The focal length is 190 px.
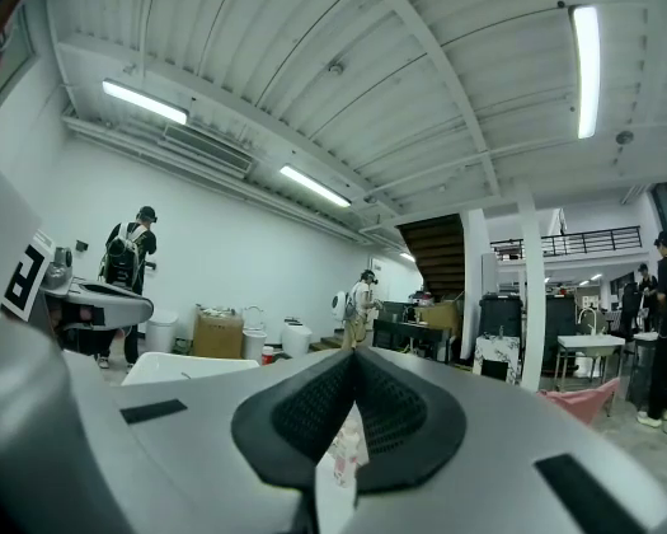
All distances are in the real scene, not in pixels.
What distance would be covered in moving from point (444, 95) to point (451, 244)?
298.1 centimetres

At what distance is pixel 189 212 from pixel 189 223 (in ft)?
0.550

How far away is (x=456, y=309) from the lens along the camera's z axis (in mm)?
2536

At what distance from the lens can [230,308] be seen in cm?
310.9

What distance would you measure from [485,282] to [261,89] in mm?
4598

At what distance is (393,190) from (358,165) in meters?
0.797

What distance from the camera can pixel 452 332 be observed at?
8.038 ft

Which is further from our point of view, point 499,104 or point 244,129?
point 244,129

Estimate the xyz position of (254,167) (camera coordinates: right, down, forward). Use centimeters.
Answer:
(-133.9, -161.8, 284.4)

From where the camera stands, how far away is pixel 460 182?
2.338m

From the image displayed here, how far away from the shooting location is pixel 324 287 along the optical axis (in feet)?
14.508

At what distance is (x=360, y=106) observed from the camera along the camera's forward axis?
1.538 m

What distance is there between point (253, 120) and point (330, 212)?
8.749 ft

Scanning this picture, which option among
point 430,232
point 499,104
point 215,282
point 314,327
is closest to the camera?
point 499,104

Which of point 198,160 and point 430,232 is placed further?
point 430,232

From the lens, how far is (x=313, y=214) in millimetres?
3637

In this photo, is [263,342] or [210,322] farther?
[263,342]

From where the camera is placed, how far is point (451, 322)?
7.996ft

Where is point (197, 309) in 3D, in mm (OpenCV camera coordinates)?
(-1963, 638, 2501)

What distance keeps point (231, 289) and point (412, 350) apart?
9.932ft

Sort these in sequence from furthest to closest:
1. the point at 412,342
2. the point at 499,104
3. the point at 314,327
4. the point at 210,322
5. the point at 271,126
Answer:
the point at 314,327, the point at 412,342, the point at 210,322, the point at 271,126, the point at 499,104

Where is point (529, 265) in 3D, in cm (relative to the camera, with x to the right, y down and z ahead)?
(240.6, 3.6, 168.5)

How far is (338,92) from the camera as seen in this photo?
141.2 centimetres
